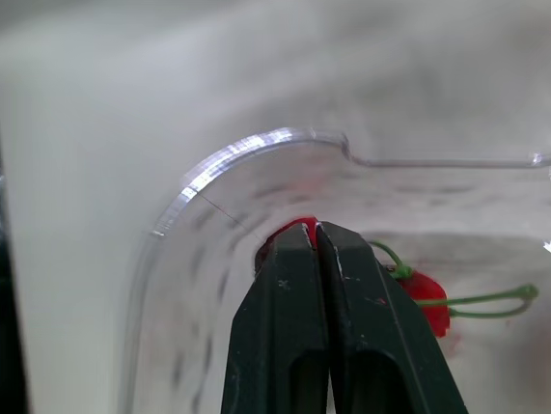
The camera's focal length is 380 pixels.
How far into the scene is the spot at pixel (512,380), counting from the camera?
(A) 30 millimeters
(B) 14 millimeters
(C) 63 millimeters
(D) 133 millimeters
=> D
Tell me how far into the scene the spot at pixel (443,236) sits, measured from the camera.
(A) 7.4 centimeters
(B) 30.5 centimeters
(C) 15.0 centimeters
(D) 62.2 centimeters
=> C
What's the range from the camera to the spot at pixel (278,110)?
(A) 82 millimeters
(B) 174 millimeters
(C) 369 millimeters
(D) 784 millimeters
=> B
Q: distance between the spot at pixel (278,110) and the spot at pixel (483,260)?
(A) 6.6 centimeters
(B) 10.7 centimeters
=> B
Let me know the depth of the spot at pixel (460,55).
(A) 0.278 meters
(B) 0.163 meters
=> B
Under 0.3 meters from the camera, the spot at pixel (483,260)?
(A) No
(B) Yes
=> B
